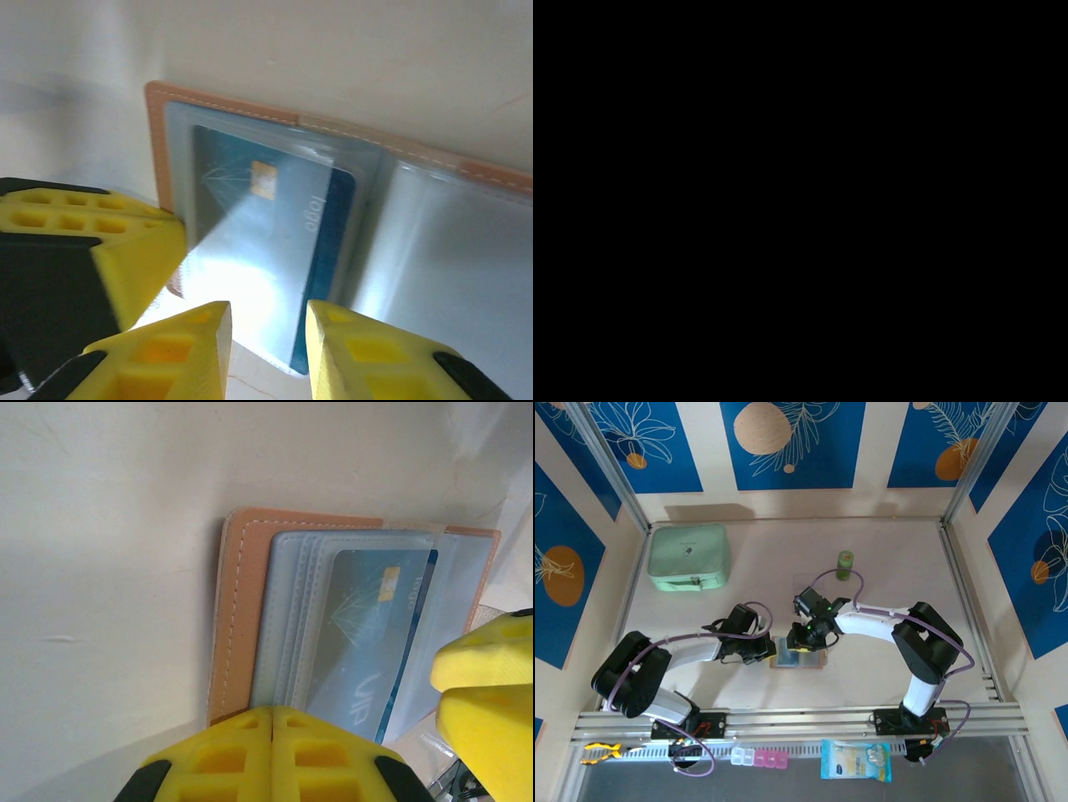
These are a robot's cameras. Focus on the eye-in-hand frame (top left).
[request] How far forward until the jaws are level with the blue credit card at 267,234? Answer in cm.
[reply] 1.9
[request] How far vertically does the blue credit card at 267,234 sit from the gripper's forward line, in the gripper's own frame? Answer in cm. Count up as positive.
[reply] 1.6
